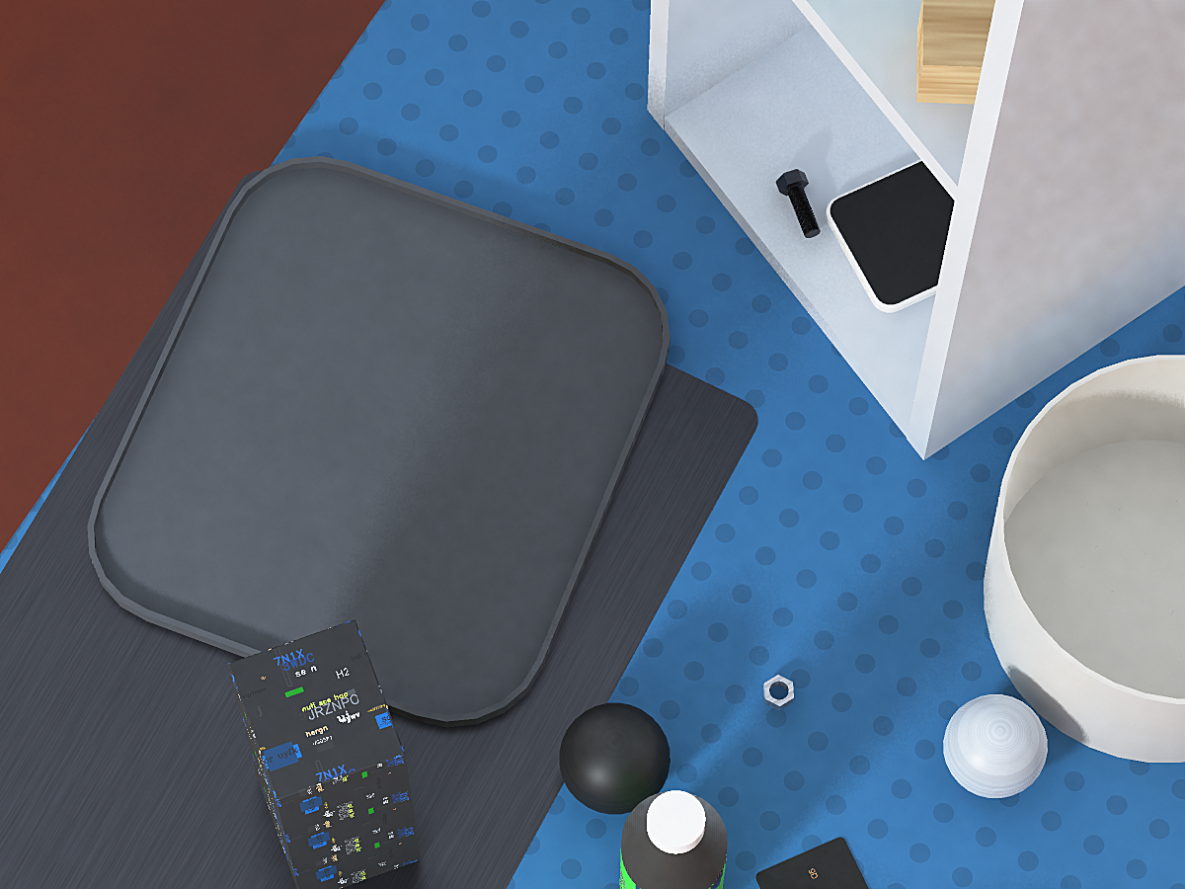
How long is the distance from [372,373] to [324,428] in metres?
0.043

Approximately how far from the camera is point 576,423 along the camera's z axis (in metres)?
2.289

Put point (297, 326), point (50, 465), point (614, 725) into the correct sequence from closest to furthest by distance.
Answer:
point (614, 725) → point (297, 326) → point (50, 465)

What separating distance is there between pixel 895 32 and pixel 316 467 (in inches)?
18.32

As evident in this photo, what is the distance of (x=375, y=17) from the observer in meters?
2.388

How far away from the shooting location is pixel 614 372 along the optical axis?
7.548 feet

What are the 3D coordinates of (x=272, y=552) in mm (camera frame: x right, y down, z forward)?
(-181, 61, 2260)

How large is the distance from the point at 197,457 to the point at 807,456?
1.139ft

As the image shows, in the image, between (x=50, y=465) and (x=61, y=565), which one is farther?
(x=50, y=465)

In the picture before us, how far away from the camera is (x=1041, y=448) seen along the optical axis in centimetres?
222.6

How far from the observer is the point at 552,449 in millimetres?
2283

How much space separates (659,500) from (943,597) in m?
0.170

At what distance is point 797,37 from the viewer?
7.759ft

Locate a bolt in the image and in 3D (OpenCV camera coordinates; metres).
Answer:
(799, 200), at (0.119, -0.141, 2.313)

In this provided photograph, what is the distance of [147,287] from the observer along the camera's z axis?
306.5cm

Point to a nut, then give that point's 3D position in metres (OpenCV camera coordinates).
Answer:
(780, 683), at (0.105, 0.133, 2.230)

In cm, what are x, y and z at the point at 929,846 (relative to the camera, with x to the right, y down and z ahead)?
(18.5, 22.0, 220.2)

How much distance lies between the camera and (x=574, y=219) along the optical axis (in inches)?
92.11

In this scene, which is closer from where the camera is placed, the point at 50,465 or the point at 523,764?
the point at 523,764
